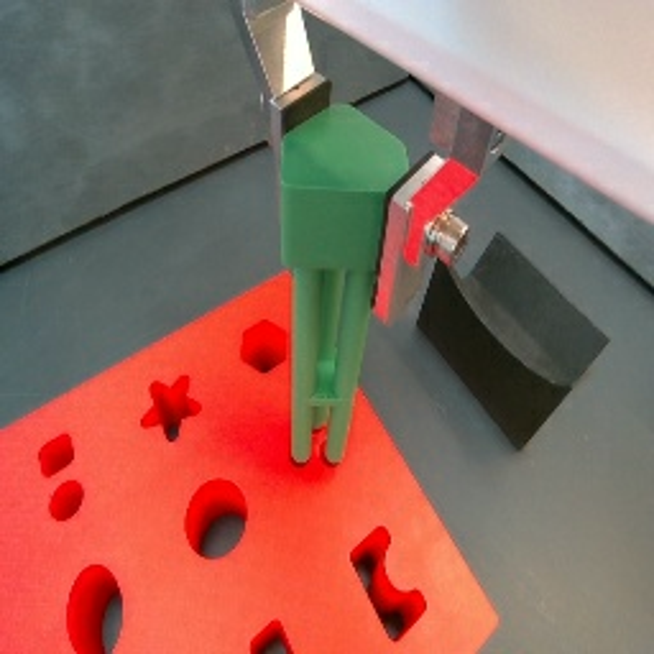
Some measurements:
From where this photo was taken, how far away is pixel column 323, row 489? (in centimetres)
approx. 24.6 centimetres
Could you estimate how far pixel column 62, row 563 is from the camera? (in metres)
approx. 0.216 metres
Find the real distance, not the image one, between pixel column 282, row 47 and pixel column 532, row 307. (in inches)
approx. 12.5 inches
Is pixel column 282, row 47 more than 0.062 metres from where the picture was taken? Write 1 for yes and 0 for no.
1
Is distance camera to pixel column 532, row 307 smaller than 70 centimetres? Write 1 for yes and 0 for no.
1
